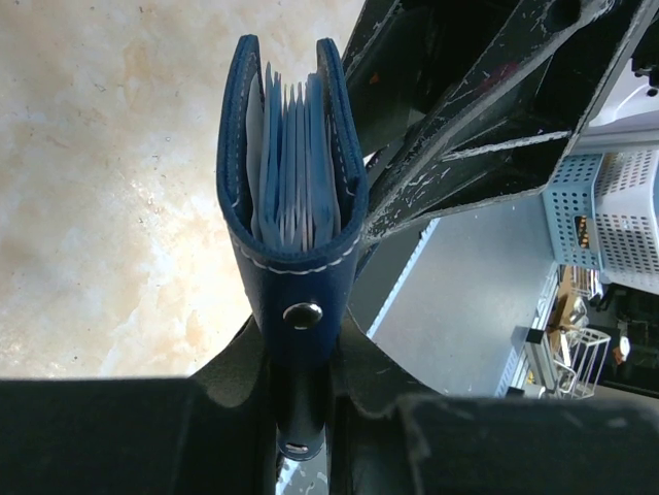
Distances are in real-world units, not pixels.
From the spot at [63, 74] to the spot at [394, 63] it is 17 cm.
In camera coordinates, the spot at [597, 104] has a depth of 15 cm.
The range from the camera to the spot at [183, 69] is 27 cm.
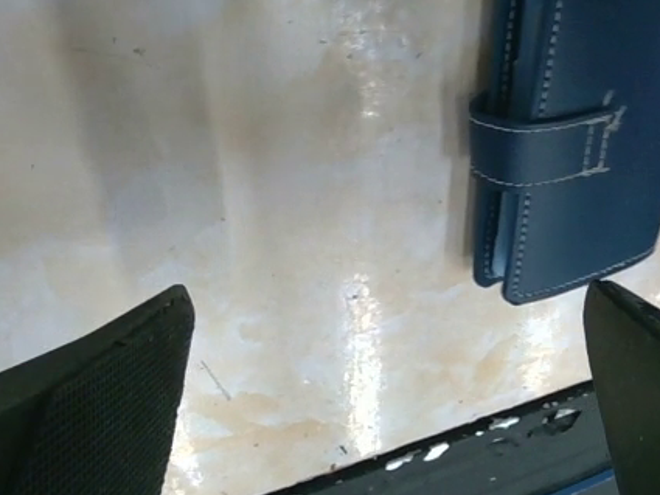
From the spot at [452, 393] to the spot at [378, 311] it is 6 cm.
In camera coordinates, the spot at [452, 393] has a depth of 26 cm.
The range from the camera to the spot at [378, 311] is 22 cm.
